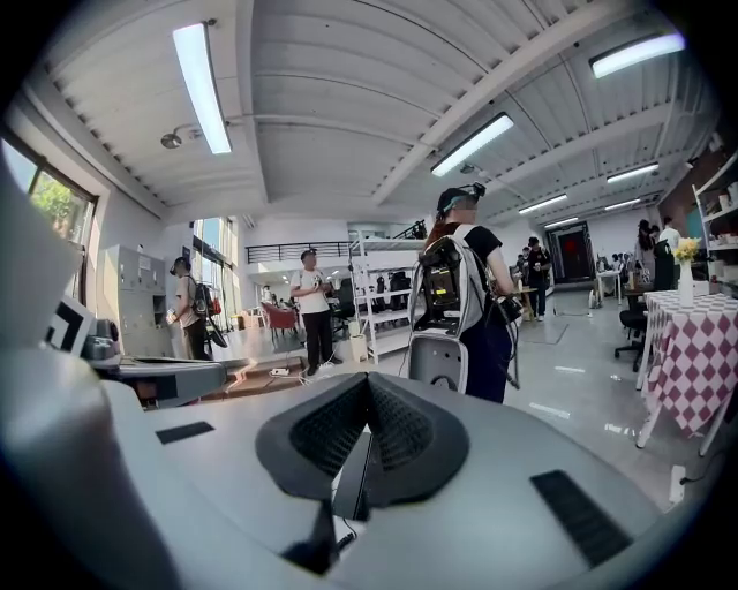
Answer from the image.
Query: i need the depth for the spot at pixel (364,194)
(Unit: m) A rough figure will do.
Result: I'd estimate 3.0 m.
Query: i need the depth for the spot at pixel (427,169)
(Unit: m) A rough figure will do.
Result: I'd estimate 2.4 m.
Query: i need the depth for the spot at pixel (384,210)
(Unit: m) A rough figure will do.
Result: I'd estimate 3.3 m.
